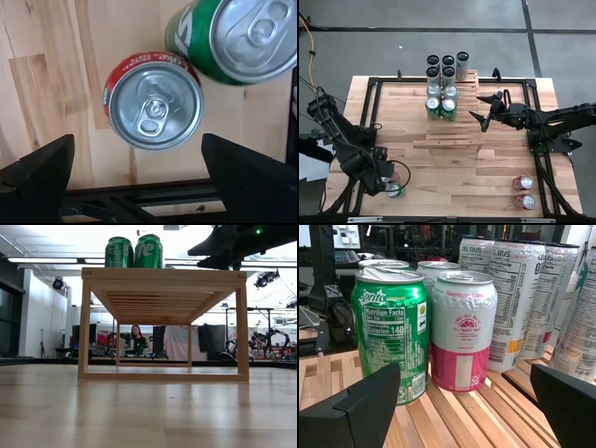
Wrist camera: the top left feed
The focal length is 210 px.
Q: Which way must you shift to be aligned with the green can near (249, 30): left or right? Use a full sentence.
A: To bring the tool in line with the green can near (249, 30), nudge it right.
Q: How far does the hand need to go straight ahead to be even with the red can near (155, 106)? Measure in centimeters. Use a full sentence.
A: Moving straight along its axis, the tool tip reaches the level of the red can near (155, 106) after 1.8 cm.
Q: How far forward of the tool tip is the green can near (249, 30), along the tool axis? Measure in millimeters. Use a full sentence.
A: Moving straight along its axis, the tool tip reaches the level of the green can near (249, 30) after 19 mm.
